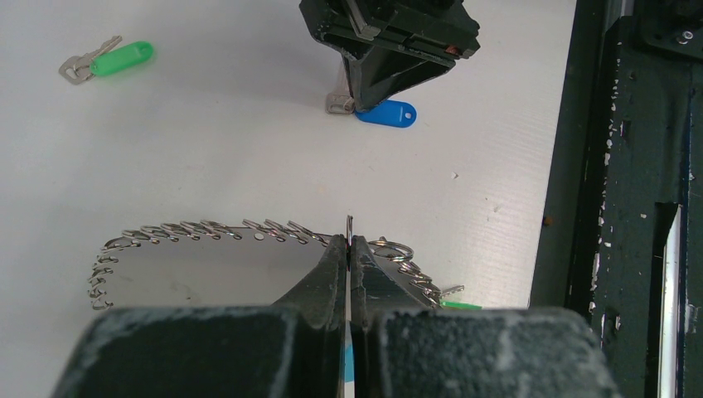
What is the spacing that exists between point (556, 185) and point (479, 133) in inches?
3.02

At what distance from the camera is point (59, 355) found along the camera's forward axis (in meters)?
0.220

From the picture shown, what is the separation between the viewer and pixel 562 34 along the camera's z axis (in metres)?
0.312

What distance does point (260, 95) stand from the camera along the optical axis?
28.0cm

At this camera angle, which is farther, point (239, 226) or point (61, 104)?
point (61, 104)

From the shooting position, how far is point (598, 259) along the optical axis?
0.826 ft

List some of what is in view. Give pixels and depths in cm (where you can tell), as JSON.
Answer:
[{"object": "green-headed key", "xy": [117, 60], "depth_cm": 27.7}, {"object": "keyring", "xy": [208, 230]}]

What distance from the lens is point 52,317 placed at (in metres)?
0.226

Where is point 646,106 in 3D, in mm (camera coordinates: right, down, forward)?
(240, -78, 291)

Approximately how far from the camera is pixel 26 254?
0.777 ft

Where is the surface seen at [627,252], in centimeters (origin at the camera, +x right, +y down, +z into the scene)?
(19.6, 3.6, 25.4)

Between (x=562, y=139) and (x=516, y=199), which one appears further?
(x=562, y=139)

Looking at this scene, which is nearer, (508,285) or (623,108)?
(508,285)

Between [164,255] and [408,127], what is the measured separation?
0.650ft

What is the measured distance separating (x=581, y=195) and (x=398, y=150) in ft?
0.496

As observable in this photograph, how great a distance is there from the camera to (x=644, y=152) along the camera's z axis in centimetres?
27.8

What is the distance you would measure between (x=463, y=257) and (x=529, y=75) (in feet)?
0.549

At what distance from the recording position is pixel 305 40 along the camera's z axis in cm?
29.7
